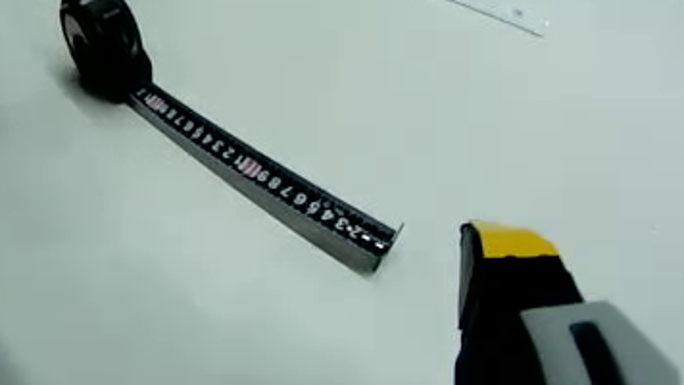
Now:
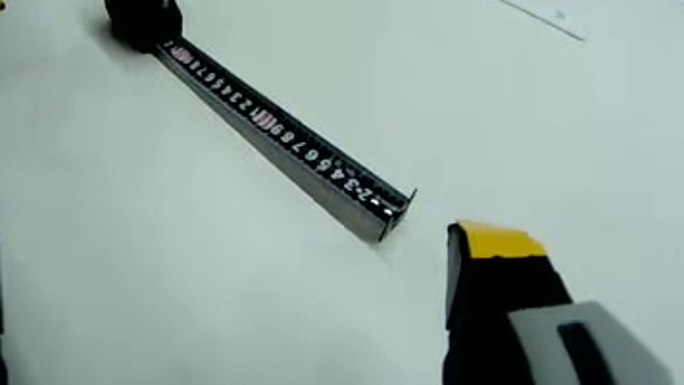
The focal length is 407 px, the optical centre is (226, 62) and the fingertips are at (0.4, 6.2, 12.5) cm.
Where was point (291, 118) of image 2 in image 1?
[275, 164]
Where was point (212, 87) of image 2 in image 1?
[192, 137]
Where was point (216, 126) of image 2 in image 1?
[199, 175]
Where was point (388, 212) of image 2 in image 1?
[379, 247]
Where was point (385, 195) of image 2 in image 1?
[374, 230]
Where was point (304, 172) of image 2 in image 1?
[295, 216]
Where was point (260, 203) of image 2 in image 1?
[255, 250]
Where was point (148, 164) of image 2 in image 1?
[141, 223]
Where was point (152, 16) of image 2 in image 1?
[122, 65]
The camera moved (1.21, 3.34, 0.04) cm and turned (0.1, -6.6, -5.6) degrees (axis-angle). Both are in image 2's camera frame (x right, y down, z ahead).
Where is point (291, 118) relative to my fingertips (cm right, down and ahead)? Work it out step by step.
In image 1: (275, 164)
Lens distortion: small
Corrected for the turn = (275, 164) rotated by (-0.1, 6.6, 5.6) degrees = (313, 173)
Disparity in y = 173 − 118 = 55 px
Pixels from centre = 173 − 62 = 111 px
Depth = (focal length × move down − pixels from centre × move ahead) / disparity = (407 × 3.34 − 111 × 0.04) / 55 = (1359.38 − 4.44) / 55 = 1354.94 / 55 = 24.6 cm
Right of the camera = (x − centre x) × depth / focal length = (291 − 226) × 24.6 / 407 = 3.9 cm
Down from the camera = (y − centre y) × depth / focal length = (118 − 62) × 24.6 / 407 = 3.4 cm
Offset = (right, down, depth) − fingertips = (3.9, 3.4, 24.6) − (0.4, 6.2, 12.5) = (3.5, -2.8, 12.1) cm
Between the fingers? no
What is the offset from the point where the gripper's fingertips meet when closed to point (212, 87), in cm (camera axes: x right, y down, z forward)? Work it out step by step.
In image 1: (192, 137)
Lens distortion: small
Corrected for the turn = (192, 137) rotated by (-0.1, 6.6, 5.6) degrees = (232, 136)
Disparity in y = 136 − 87 = 49 px
Pixels from centre = 136 − 62 = 74 px
Depth = (focal length × move down − pixels from centre × move ahead) / disparity = (407 × 3.34 − 74 × 0.04) / 49 = (1359.38 − 2.96) / 49 = 1356.42 / 49 = 27.7 cm
Right of the camera = (x − centre x) × depth / focal length = (212 − 226) × 27.7 / 407 = -1.0 cm
Down from the camera = (y − centre y) × depth / focal length = (87 − 62) × 27.7 / 407 = 1.7 cm
Offset = (right, down, depth) − fingertips = (-1.0, 1.7, 27.7) − (0.4, 6.2, 12.5) = (-1.4, -4.5, 15.2) cm
Between the fingers? no
